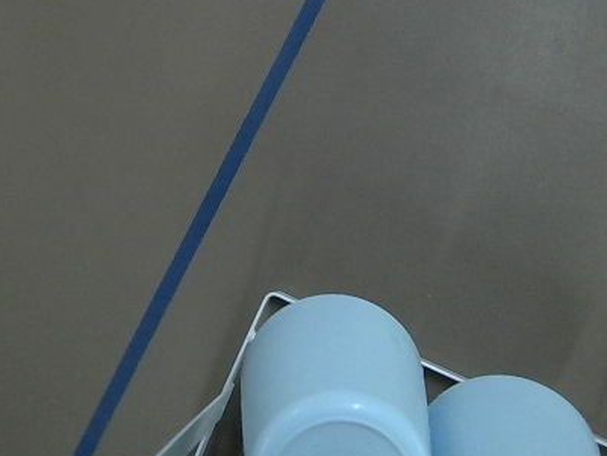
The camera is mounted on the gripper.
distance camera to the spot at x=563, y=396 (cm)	36.6
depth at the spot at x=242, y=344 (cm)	38.4
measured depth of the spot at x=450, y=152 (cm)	37.7
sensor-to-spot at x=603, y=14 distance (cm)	37.0
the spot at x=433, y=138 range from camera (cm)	37.8
